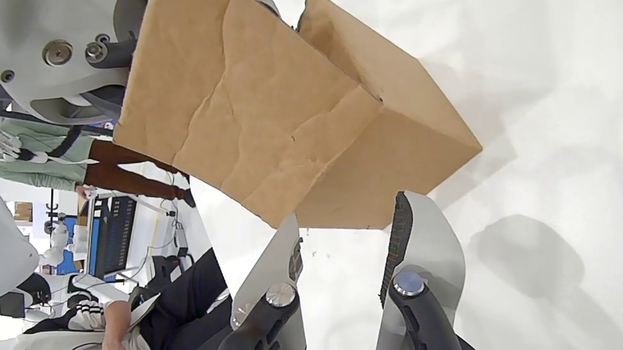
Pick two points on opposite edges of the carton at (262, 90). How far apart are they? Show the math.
Physical size ≈ 14.3 cm
Edge pixels: (142, 26), (438, 185)
Apparent size = √((438 − 142)² + (185 − 26)²) = 336 px
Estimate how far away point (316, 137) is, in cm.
12.0
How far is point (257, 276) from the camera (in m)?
0.098
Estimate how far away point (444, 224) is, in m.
0.090
